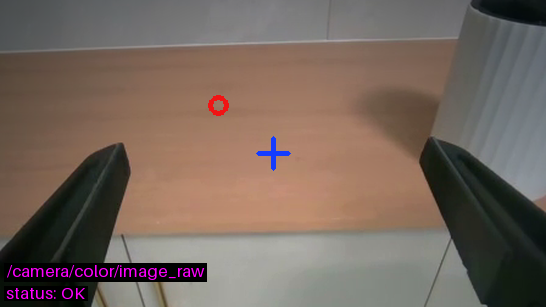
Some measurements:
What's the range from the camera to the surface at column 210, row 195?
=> Maybe 467mm.
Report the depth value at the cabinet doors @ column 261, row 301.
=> I'd estimate 530mm.
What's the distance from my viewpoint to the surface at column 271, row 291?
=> About 517mm.
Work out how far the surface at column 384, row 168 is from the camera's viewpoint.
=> Roughly 517mm from the viewpoint.
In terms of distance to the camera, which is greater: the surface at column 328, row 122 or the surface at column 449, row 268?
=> The farther one is the surface at column 328, row 122.
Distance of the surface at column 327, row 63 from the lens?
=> 833mm.
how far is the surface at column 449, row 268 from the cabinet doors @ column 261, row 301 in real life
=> 245mm or so.
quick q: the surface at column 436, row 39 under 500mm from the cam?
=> No
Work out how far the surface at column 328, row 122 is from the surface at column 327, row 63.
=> Around 254mm, point to point.
